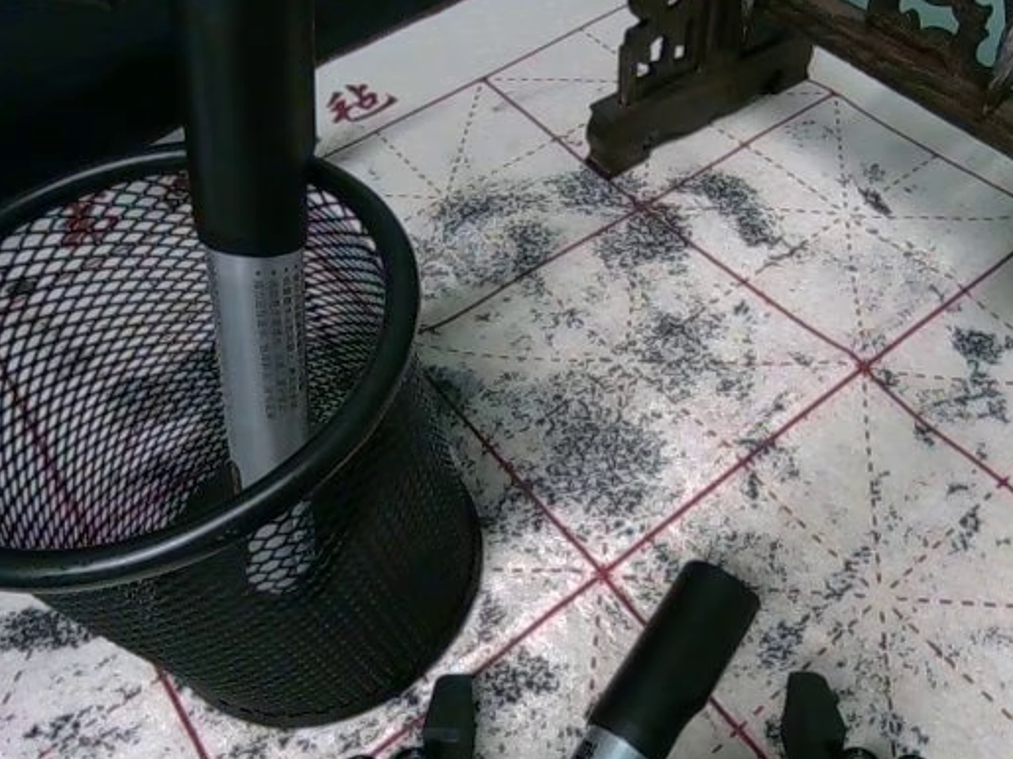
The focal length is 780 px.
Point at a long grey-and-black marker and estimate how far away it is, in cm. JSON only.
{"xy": [673, 665], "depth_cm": 16.9}
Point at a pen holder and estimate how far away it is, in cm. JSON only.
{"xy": [107, 512], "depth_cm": 20.0}
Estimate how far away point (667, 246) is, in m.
0.259
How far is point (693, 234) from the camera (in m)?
0.261
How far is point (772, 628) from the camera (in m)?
0.189
